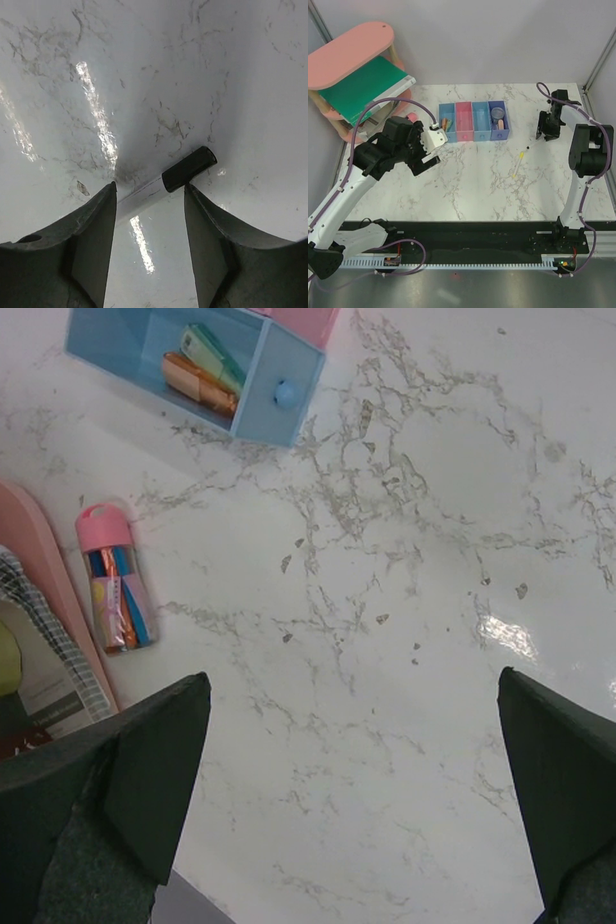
- can u tell if the pink stubby cylinder at column 117, row 577 is left or right of gripper
- left
- How far should the end effector advance along its axis to be level with the pink stubby cylinder at column 117, row 577? (in inches)
- 9 inches
